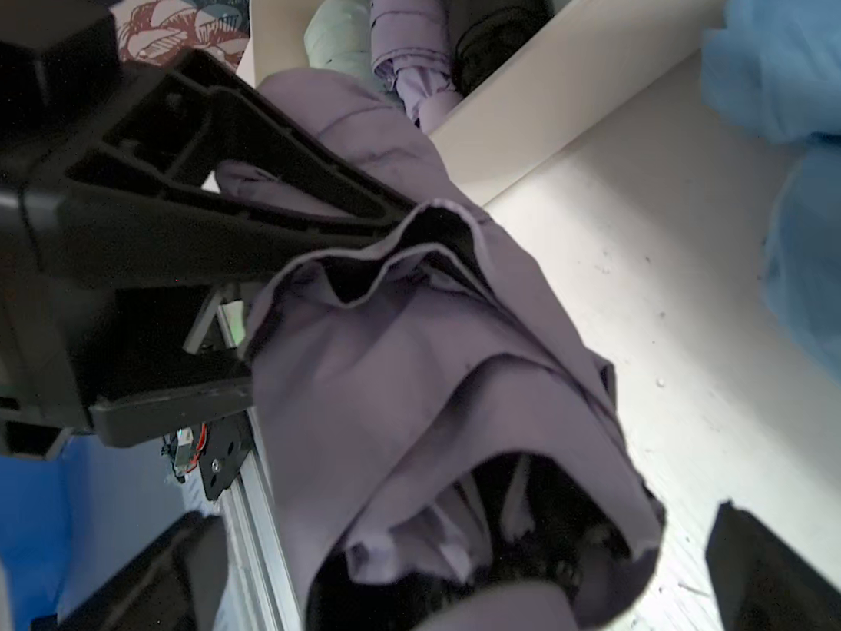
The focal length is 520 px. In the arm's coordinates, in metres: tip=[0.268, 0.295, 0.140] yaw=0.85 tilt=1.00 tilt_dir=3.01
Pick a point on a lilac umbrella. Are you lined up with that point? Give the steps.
Lilac umbrella: pixel (422, 360)
Spot straight below the gripper: (464, 535)
Error right in the picture: about 0.005 m (as if seen from straight overhead; perspective puts the point's pixel left of the landing spot)
Error up in the picture: about 0.028 m
Picture right, in the arm's axes = (cos(yaw), sin(yaw)) = (cos(0.85), sin(0.85)) = (0.660, 0.751)
Picture up, in the arm's axes = (-sin(yaw), cos(yaw)) = (-0.751, 0.660)
Move = error right * picture right + error up * picture up = 0.005 * (0.660, 0.751) + 0.028 * (-0.751, 0.660) = (-0.018, 0.022) m
Target = tip + move = (0.268, 0.295) + (-0.018, 0.022) = (0.250, 0.317) m
Distance to move = sqrt((-0.018)^2 + 0.022^2) = 0.028 m
Lined up (within 0.02 m)? 0.028 >= 0.02, so no
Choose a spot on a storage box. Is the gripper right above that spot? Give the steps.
Storage box: pixel (599, 48)
Spot straight below the gripper: (464, 535)
Error right in the picture: about 0.001 m
Error up in the picture: about 0.140 m
Picture right, in the arm's axes = (cos(yaw), sin(yaw)) = (cos(0.85), sin(0.85)) = (0.660, 0.751)
Picture up, in the arm's axes = (-sin(yaw), cos(yaw)) = (-0.751, 0.660)
Move = error right * picture right + error up * picture up = 0.001 * (0.660, 0.751) + 0.140 * (-0.751, 0.660) = (-0.104, 0.093) m
Target = tip + move = (0.268, 0.295) + (-0.104, 0.093) = (0.164, 0.388) m
Distance to move = sqrt((-0.104)^2 + 0.093^2) = 0.140 m
Lined up (within 0.02 m)? 0.140 >= 0.02, so no
